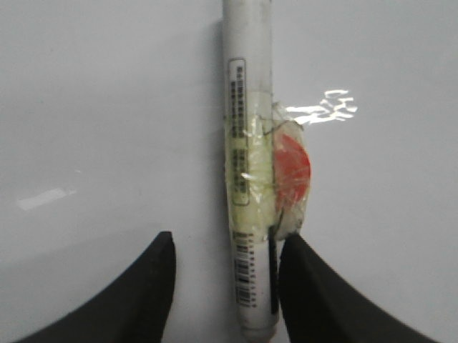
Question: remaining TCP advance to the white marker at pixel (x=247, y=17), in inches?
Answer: 0.5 in.

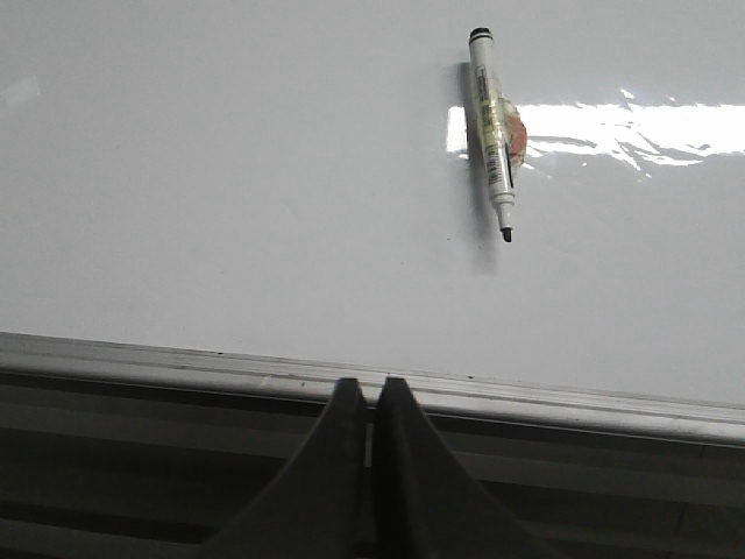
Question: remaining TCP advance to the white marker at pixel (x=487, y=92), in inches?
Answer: 10.0 in.

